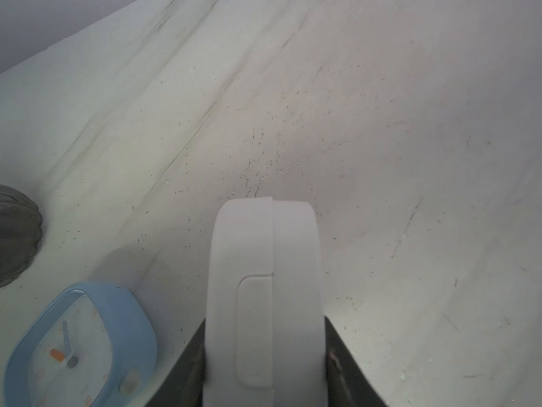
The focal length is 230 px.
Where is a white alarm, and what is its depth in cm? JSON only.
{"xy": [264, 264], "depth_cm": 7.6}
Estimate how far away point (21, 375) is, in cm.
17.1
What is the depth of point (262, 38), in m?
0.263
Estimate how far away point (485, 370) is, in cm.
15.0
